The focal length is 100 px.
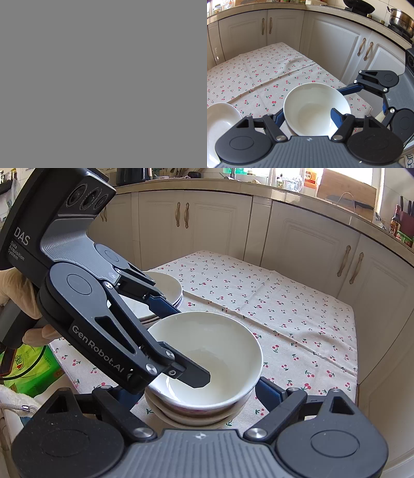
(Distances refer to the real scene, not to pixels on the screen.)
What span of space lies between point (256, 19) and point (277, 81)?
1.926ft

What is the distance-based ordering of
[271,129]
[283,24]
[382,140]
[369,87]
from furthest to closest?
[283,24] → [369,87] → [271,129] → [382,140]

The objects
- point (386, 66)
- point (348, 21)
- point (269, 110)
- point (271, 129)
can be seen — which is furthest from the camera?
point (348, 21)

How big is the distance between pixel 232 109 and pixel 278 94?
0.472ft

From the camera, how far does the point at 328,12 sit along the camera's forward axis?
0.542m

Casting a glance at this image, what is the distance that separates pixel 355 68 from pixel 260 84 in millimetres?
645

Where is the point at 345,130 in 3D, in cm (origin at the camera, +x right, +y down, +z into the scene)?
(2.9, 3.5, 6.7)

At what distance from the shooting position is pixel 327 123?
17.2 cm

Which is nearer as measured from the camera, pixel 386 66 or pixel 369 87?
pixel 369 87

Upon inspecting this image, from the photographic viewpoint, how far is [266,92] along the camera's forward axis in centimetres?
27.7

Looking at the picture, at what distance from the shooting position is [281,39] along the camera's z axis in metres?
0.794

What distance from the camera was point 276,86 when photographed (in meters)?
0.298

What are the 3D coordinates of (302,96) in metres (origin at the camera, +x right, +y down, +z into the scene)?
(-0.012, 0.018, 0.185)

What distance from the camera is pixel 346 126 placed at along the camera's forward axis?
0.074 metres

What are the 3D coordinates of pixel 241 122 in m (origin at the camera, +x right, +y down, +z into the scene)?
(-0.067, 0.035, 0.073)

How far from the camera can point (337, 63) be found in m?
0.773

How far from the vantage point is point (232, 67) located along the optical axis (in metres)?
0.333

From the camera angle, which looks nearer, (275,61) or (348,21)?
(275,61)

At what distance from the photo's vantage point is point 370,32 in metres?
0.452

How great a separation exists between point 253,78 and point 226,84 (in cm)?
12.0

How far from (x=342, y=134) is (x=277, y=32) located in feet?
2.873

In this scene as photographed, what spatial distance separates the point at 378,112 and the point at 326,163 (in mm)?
828
